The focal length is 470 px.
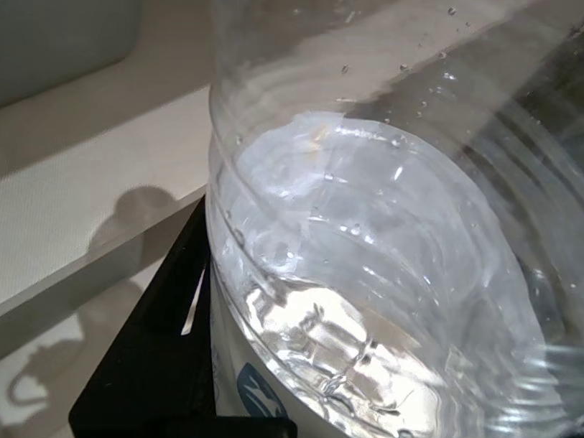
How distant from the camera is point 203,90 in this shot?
0.379 metres

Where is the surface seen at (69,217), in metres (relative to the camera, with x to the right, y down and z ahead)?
(-0.142, -0.001, 0.300)

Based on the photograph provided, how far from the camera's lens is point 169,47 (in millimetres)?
392

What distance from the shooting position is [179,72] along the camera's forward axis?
1.251ft

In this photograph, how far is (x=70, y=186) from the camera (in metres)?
0.310

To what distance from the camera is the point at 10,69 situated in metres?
0.299

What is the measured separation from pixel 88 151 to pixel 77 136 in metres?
0.015

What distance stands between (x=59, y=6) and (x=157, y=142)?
104mm

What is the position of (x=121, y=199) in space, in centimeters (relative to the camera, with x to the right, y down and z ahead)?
(-11.5, -1.3, 31.6)

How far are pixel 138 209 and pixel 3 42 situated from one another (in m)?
0.127

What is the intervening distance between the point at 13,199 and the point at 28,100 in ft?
0.265

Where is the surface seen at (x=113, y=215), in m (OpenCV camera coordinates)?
(-0.117, -0.003, 0.309)

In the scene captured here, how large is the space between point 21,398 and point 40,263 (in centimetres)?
40.8

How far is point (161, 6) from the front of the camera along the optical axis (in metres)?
0.412

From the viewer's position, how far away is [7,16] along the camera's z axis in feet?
0.880

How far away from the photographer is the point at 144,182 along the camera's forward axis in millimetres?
327

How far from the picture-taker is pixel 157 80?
1.219 ft

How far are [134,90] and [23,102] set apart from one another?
0.077m
